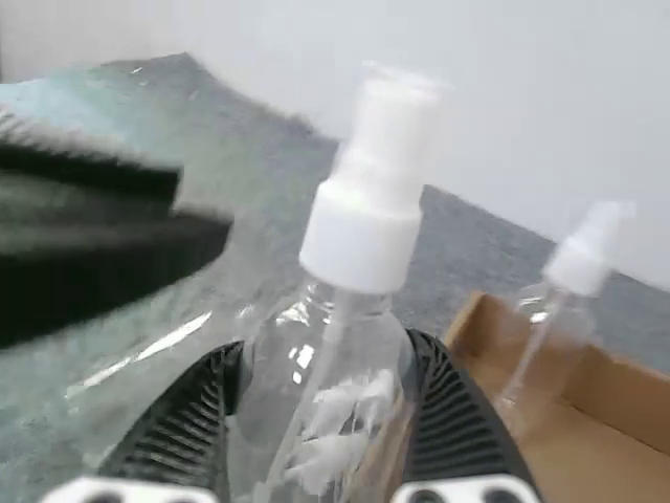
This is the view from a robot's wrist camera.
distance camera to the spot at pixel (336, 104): 641 mm
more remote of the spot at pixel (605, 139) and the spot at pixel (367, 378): the spot at pixel (605, 139)
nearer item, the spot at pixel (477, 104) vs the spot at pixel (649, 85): the spot at pixel (649, 85)
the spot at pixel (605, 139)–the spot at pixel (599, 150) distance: 13 mm
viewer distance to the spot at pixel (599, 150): 497 mm
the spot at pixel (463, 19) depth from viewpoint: 491 mm
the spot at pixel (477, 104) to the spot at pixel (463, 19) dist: 95 mm
